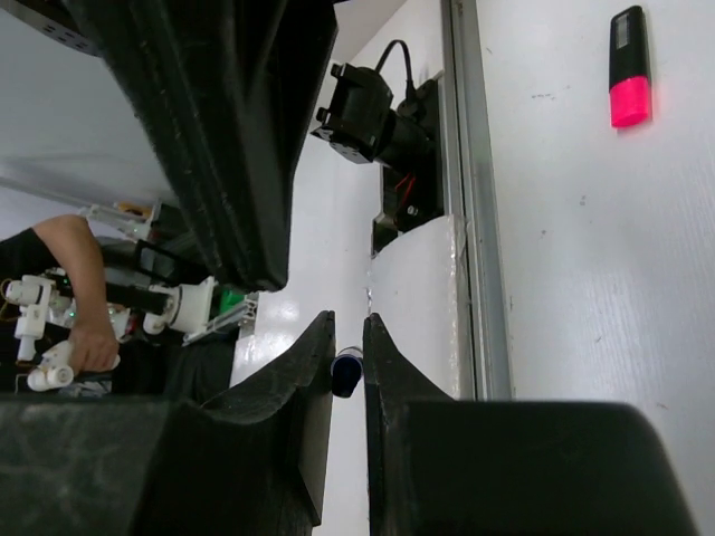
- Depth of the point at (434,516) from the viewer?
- 29 mm
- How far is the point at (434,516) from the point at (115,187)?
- 3143 mm
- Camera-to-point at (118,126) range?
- 2365 mm
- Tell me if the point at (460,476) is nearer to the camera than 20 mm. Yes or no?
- No
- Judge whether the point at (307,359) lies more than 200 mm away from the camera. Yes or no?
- No
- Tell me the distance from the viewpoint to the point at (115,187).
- 2705 mm
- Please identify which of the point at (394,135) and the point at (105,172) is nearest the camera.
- The point at (394,135)
